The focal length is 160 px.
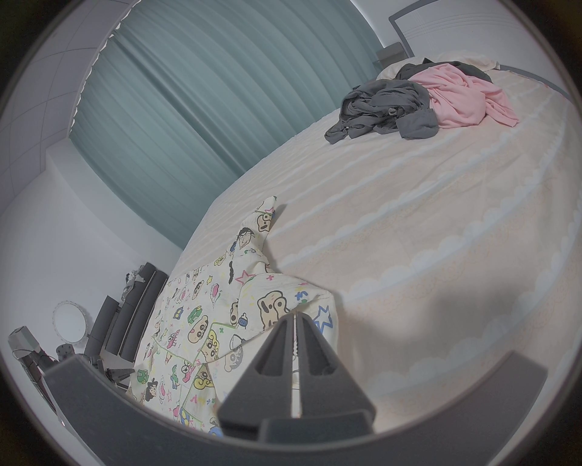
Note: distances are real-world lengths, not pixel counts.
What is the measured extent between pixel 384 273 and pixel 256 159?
148.9cm

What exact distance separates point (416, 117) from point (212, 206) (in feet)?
4.057

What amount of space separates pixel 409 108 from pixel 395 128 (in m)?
0.063

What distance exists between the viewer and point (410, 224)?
133 mm

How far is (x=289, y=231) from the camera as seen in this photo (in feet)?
0.847

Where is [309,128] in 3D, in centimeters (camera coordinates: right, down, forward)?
(11.7, -64.7, 85.7)

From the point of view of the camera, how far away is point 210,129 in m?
1.143

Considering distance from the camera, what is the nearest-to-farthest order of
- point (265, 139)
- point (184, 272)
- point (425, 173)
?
point (425, 173), point (184, 272), point (265, 139)

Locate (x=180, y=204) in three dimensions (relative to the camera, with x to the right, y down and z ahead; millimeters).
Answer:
(-1321, -347, 1627)

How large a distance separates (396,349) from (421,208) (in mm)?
134

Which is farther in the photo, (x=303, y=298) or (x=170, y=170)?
(x=170, y=170)

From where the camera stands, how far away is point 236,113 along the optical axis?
1084 mm

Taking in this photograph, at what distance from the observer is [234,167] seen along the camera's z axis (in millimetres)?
1401

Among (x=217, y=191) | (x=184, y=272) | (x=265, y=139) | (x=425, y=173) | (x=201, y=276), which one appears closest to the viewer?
(x=425, y=173)

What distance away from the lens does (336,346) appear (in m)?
0.109

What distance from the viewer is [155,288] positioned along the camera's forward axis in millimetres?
1531

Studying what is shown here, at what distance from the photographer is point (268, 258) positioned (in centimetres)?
24.8

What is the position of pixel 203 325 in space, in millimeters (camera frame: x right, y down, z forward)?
(-153, 163, 229)

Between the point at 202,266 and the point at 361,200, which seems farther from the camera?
the point at 202,266

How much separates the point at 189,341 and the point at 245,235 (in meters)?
0.226

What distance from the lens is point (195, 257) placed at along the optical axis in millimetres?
528

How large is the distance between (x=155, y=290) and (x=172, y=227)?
2.810 feet

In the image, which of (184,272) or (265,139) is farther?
(265,139)
